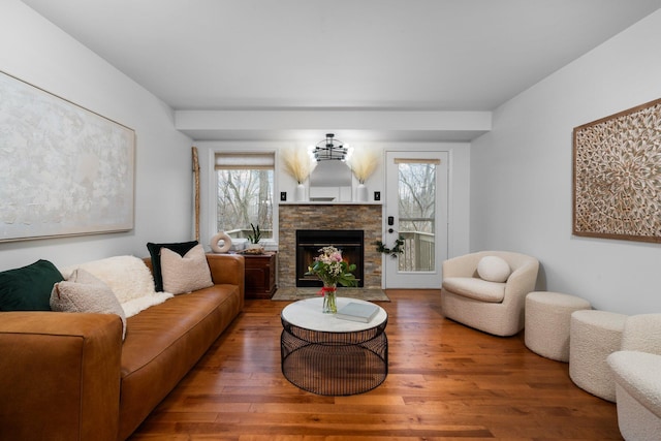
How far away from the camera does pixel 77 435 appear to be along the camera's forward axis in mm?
1123

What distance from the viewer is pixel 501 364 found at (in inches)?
89.3

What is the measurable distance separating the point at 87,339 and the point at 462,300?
3.03m

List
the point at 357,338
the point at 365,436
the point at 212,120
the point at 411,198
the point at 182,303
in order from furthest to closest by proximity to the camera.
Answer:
the point at 411,198 > the point at 212,120 > the point at 357,338 > the point at 182,303 > the point at 365,436

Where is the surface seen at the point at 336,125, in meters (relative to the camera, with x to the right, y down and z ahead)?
(0.07, -1.25, 3.75)

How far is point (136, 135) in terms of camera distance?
298cm

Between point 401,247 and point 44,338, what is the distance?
4.02 meters

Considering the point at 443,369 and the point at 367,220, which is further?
the point at 367,220

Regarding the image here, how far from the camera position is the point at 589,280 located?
2.39 m

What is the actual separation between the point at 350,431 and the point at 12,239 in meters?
2.34

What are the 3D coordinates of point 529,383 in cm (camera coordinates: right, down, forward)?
(140, 115, 200)

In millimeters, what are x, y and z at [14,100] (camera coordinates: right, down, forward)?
(-1962, -745, 1770)

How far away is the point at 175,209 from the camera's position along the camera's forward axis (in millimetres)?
3781

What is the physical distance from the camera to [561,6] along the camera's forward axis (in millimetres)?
1839

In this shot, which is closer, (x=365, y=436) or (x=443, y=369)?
(x=365, y=436)

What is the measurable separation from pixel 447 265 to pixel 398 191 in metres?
1.53

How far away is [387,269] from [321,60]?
307 cm

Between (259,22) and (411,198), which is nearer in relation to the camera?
(259,22)

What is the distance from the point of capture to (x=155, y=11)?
1.91 metres

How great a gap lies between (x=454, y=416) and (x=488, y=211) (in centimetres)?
296

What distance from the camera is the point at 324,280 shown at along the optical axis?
225 centimetres

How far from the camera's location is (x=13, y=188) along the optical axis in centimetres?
177

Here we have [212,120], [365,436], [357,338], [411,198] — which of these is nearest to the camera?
[365,436]
